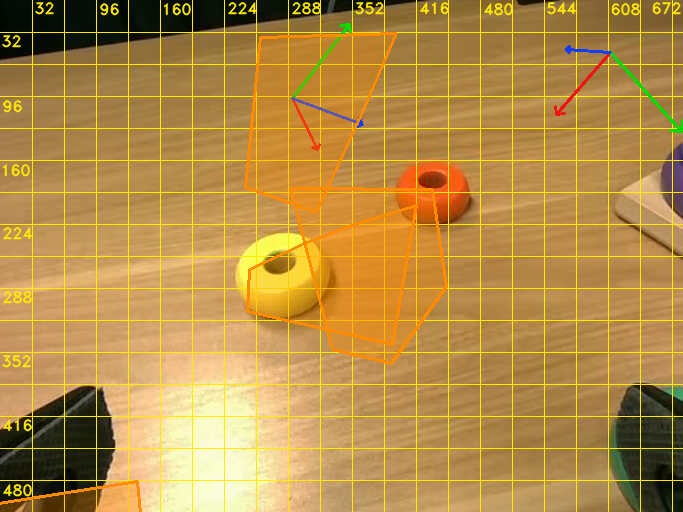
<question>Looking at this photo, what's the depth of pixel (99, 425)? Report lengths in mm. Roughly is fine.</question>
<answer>81</answer>
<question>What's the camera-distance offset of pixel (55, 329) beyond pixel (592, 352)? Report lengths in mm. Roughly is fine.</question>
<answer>43</answer>
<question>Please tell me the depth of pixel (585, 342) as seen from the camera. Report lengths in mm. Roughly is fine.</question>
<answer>248</answer>
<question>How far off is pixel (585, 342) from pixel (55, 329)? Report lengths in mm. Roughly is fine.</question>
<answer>265</answer>
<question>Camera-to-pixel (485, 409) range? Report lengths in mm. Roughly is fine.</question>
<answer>230</answer>
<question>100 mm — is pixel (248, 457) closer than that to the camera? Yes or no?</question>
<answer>No.</answer>
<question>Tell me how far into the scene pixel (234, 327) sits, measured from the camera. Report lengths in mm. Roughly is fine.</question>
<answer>276</answer>
